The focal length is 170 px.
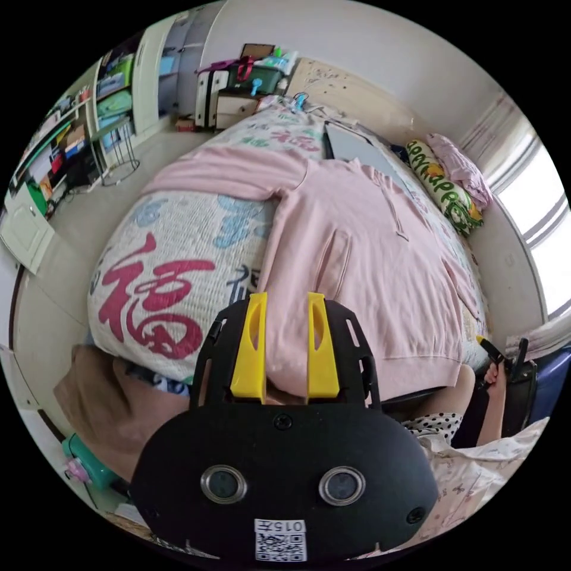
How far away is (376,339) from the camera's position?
0.978 ft

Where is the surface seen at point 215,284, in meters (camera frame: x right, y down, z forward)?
(-0.124, -0.014, 0.270)

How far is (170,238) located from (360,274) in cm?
40.0

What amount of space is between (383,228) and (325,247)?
24.7 cm

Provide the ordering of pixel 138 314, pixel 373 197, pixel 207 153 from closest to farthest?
pixel 138 314
pixel 207 153
pixel 373 197

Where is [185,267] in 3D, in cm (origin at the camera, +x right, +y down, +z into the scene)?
(-18.0, -4.4, 26.0)

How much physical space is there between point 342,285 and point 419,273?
322 millimetres

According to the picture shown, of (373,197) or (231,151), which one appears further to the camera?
(373,197)

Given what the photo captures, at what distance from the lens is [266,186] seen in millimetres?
387

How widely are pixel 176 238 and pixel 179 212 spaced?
0.075 metres

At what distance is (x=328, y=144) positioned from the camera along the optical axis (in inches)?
26.55

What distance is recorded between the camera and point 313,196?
0.406m

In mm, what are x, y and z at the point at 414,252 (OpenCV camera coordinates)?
(416, -131, 450)

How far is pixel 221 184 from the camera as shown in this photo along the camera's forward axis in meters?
0.355

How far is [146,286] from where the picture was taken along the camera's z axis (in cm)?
22.3

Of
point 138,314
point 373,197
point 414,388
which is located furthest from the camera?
point 373,197

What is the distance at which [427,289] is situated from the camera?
41.1cm

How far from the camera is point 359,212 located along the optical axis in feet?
1.427

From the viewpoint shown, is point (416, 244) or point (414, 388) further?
point (416, 244)

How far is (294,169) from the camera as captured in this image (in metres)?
0.452

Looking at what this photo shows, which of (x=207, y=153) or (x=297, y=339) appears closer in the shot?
(x=297, y=339)

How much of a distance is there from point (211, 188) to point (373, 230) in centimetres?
44.5

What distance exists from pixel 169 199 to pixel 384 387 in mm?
627
